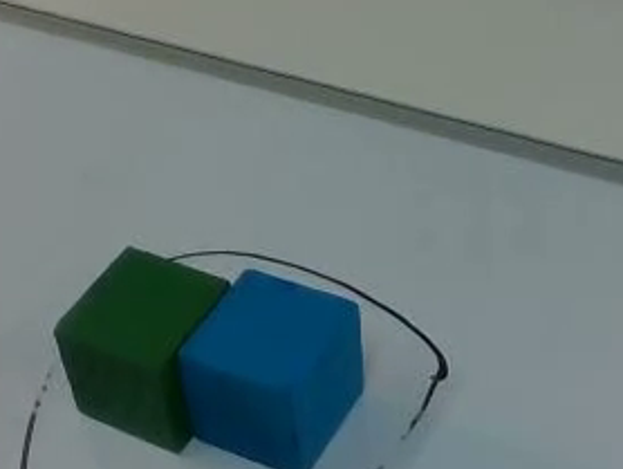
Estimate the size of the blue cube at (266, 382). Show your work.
Physical size ≈ 6.9 cm
Edges: (238, 454), (304, 285)
Apparent size = √((304 − 238)² + (454 − 285)²) = 181 px
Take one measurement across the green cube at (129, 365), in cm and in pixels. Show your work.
Physical size ≈ 6.7 cm
Edges: (109, 424), (165, 260)
Apparent size = √((165 − 109)² + (424 − 260)²) = 173 px
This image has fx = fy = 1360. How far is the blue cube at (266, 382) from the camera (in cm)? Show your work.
Depth = focal length × physical size / apparent size = 1360 × 6.9 / 181 = 51.8 cm
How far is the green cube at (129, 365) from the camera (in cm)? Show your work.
Depth = focal length × physical size / apparent size = 1360 × 6.7 / 173 = 52.7 cm
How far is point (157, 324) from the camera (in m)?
0.506
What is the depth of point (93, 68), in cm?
73.5
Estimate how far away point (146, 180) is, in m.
0.658
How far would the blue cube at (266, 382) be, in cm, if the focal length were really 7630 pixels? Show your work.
Depth = focal length × physical size / apparent size = 7630 × 6.9 / 181 = 290.9 cm
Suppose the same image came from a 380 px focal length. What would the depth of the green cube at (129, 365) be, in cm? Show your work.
Depth = focal length × physical size / apparent size = 380 × 6.7 / 173 = 14.7 cm
